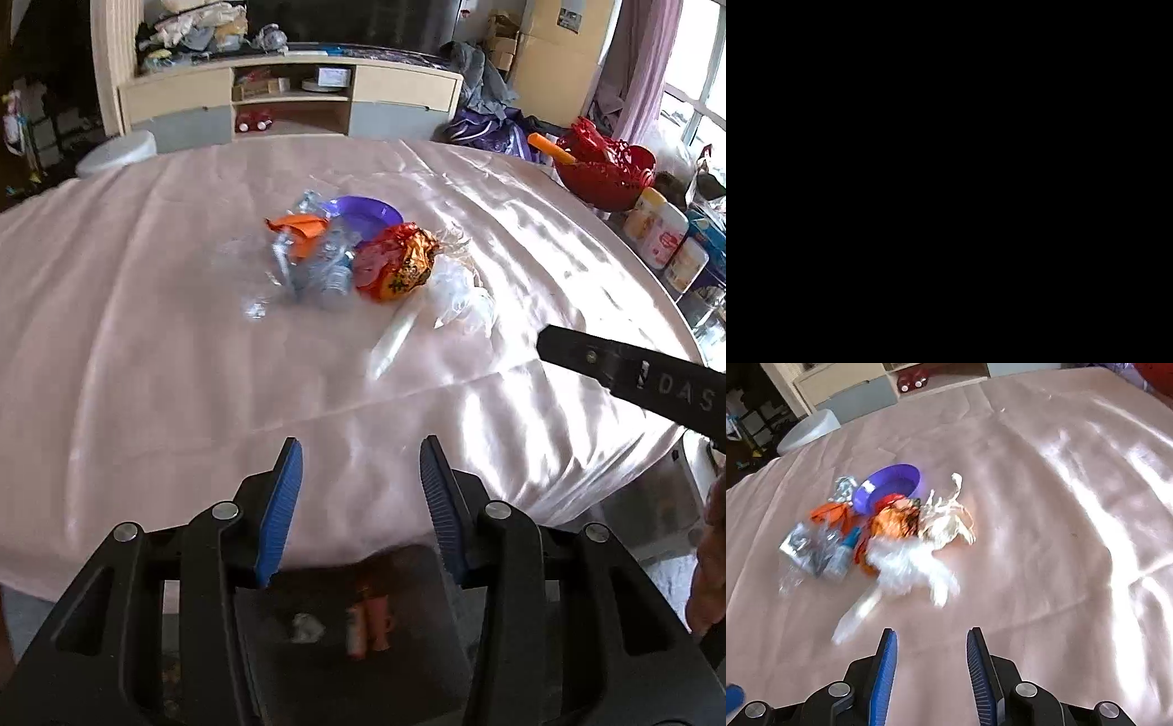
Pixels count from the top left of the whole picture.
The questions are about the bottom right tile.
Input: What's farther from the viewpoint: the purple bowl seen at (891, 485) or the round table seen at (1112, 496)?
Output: The purple bowl
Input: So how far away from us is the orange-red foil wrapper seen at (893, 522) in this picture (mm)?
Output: 215 millimeters
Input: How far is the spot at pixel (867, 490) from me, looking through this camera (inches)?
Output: 12.0 inches
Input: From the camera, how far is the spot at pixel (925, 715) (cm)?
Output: 14.6 centimeters
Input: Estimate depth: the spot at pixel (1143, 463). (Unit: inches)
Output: 8.9 inches
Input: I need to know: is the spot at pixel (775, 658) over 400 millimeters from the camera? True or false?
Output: False
